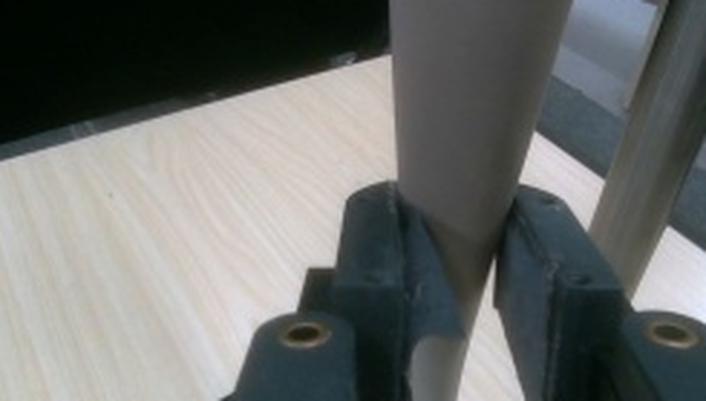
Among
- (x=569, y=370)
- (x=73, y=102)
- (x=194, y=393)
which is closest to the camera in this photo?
(x=569, y=370)

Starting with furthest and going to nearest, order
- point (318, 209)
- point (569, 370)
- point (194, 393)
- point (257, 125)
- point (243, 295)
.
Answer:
point (257, 125) → point (318, 209) → point (243, 295) → point (194, 393) → point (569, 370)

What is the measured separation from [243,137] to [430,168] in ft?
1.809

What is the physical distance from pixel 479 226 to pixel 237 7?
2.621 feet

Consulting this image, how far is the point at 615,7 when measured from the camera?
2.639 meters

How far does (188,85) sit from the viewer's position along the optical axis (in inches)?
33.48

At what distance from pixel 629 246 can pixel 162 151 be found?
49.4cm

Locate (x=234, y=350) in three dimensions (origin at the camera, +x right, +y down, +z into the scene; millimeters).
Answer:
(-80, 102, 435)

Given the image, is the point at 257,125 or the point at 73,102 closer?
the point at 257,125

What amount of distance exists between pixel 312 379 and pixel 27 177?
0.577 metres

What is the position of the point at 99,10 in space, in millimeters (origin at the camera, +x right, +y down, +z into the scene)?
(-295, -223, 746)

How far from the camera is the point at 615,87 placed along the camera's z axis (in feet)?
7.033

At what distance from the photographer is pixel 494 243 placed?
9.7cm

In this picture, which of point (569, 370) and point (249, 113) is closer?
point (569, 370)

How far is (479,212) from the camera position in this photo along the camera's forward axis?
0.293 ft

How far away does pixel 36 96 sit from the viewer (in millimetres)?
762

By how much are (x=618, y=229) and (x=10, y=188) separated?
52.6 cm

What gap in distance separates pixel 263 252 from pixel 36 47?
1.408ft

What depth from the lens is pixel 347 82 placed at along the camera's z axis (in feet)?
2.303

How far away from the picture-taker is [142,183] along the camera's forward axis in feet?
1.855

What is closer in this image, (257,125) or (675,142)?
(675,142)

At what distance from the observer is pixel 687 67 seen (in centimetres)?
15.3

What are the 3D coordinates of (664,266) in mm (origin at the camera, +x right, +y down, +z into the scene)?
(258, 55, 504)
